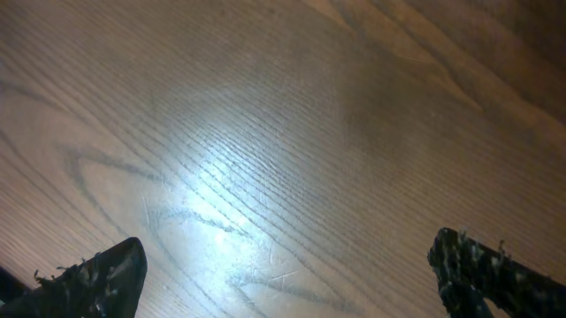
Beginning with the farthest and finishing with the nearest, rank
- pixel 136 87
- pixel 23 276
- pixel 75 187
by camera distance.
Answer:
1. pixel 23 276
2. pixel 75 187
3. pixel 136 87

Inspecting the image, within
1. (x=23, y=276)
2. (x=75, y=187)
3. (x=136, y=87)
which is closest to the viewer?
(x=136, y=87)

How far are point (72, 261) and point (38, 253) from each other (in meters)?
0.040

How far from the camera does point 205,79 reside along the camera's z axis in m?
0.233

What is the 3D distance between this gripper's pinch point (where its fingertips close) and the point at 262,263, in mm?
166

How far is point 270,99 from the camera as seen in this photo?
8.88 inches

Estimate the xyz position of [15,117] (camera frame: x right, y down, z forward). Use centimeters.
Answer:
(-25.3, -3.9, 27.2)

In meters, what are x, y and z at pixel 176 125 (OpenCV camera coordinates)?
(-0.088, -0.027, 0.244)

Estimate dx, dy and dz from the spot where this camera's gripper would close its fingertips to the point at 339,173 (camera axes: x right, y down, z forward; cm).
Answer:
(4.6, -2.3, 13.0)

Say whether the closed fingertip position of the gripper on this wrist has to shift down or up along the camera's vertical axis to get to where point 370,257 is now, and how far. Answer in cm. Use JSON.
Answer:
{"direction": "down", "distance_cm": 4.6}

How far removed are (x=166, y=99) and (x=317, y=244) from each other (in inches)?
6.91

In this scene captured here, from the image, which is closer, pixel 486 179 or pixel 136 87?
pixel 486 179

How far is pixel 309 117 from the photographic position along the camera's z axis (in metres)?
0.222

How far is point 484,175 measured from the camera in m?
0.206

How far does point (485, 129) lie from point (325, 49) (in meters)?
0.127

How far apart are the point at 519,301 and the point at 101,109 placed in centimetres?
29.6

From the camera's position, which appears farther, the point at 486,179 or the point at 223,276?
the point at 223,276

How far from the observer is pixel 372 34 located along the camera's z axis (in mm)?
205

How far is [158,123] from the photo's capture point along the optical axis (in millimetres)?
246

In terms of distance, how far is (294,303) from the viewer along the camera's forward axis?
25.0cm

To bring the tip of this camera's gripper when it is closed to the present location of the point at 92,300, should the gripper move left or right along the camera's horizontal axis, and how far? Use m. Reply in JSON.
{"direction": "left", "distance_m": 0.047}

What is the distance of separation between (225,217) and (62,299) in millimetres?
189

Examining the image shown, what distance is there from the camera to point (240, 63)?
225 mm

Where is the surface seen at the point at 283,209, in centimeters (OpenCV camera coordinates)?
(0.3, 4.3, 23.8)

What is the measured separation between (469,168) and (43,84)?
1.201 ft

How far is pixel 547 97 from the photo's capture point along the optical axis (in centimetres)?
19.1

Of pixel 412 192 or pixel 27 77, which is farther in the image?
pixel 27 77
